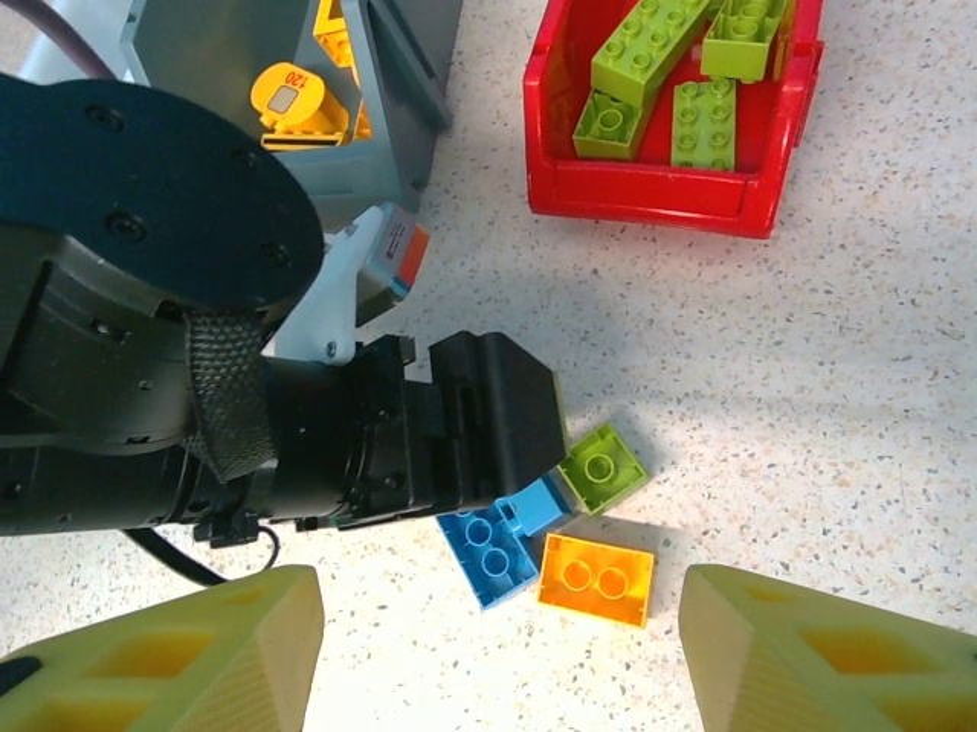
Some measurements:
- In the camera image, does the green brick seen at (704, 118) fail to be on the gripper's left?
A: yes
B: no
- A
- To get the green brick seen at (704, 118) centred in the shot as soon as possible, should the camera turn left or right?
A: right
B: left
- A
